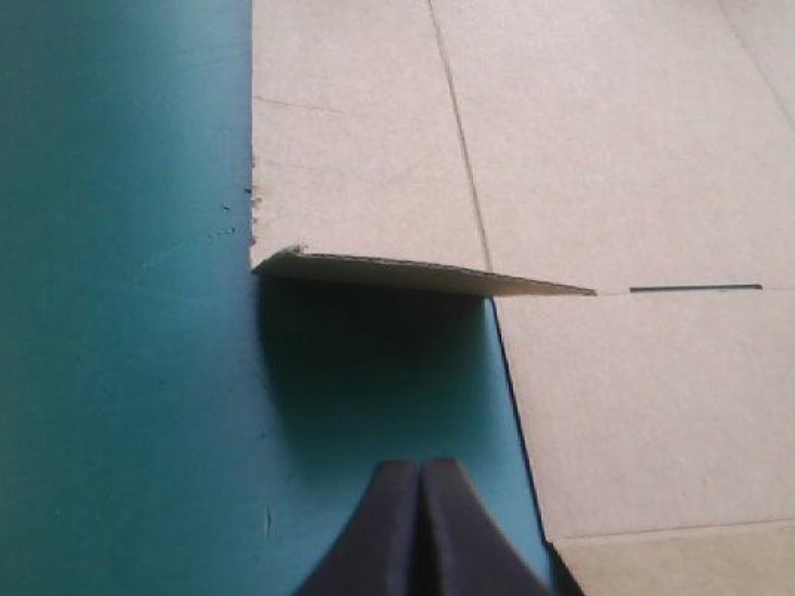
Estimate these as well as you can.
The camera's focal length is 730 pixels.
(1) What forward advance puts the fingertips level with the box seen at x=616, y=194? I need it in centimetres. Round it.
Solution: 23 cm
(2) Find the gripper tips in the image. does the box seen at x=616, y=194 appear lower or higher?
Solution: higher
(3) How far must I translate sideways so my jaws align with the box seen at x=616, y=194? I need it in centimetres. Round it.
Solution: right 9 cm
